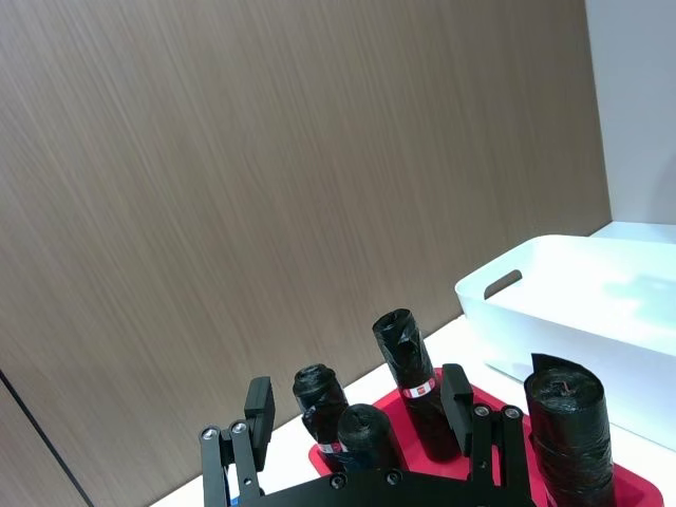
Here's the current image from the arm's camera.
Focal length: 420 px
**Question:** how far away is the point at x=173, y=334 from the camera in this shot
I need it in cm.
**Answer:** 50.0cm.

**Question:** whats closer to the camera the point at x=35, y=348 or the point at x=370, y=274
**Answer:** The point at x=35, y=348.

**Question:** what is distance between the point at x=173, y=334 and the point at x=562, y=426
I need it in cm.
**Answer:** 41.8cm.

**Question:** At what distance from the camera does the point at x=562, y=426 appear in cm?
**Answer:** 25.3cm.

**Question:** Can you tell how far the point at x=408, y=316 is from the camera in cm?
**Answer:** 41.1cm.

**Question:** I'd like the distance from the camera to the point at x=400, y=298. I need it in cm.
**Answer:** 64.4cm.

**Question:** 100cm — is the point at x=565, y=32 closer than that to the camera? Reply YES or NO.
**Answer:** YES.

